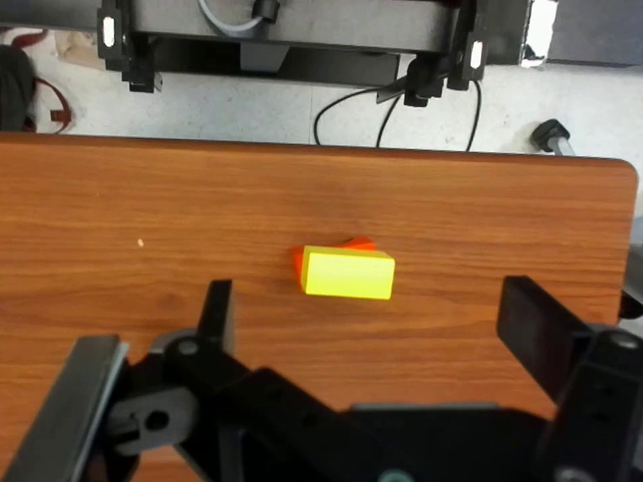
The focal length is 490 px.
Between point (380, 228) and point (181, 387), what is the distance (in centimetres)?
31.2

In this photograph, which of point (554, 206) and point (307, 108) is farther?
point (307, 108)

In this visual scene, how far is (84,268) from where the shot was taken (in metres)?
0.371

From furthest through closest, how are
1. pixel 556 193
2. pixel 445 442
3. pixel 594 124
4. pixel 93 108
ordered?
pixel 594 124 → pixel 93 108 → pixel 556 193 → pixel 445 442

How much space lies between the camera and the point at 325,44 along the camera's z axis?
389 mm

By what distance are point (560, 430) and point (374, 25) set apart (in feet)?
1.195

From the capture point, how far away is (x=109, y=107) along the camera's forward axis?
104.7 cm

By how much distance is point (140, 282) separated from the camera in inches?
14.95

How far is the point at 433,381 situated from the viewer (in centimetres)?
43.6

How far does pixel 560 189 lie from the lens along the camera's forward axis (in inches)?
16.65

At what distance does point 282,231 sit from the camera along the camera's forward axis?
39.1cm

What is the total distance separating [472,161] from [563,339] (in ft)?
0.972

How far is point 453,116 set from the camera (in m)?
1.133

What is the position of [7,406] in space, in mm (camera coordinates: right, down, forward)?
(-255, 134, 382)

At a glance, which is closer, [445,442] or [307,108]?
[445,442]

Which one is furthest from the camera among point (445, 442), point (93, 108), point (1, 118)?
point (93, 108)

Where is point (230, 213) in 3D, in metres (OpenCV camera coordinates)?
(-0.071, -0.022, 0.381)

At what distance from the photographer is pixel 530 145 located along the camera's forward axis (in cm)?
114.5

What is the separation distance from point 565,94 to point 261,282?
1.006m

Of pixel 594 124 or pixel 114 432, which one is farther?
pixel 594 124

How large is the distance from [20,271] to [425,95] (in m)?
0.368

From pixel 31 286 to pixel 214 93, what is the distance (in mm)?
786

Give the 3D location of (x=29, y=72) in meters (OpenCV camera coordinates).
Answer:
(-0.606, -0.351, 0.984)
